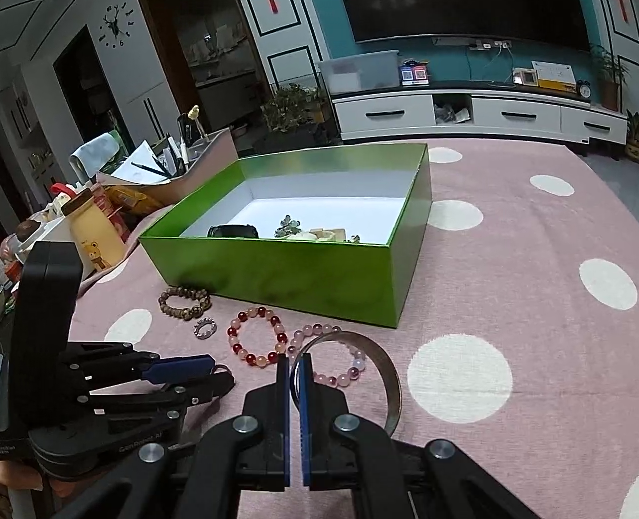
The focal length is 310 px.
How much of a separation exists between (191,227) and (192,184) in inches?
7.88

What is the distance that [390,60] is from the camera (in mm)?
1456

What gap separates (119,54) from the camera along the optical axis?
196.8cm

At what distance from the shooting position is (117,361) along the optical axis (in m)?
0.17

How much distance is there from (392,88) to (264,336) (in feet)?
5.81

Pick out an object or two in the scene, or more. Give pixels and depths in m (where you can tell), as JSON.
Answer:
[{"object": "yellow bear jar", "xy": [96, 235], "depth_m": 0.401}, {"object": "thin metal bangle", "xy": [392, 380]}, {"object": "box", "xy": [300, 270], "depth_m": 0.219}]

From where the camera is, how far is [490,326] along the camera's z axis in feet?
0.65

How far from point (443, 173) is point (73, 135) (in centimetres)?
408.2

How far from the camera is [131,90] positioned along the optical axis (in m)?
2.24

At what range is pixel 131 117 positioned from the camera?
8.052ft

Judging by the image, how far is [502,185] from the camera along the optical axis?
0.35 m

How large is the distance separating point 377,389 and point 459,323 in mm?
81

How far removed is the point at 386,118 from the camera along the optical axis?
1684 millimetres

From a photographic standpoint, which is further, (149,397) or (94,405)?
(149,397)

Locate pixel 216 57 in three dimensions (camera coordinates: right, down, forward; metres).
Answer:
(-1.336, -2.845, 3.399)

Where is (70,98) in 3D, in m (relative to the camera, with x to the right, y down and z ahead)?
(-3.000, -2.124, 2.465)

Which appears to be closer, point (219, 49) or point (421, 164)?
point (421, 164)

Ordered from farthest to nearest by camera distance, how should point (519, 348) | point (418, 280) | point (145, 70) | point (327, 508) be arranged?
point (145, 70)
point (418, 280)
point (519, 348)
point (327, 508)
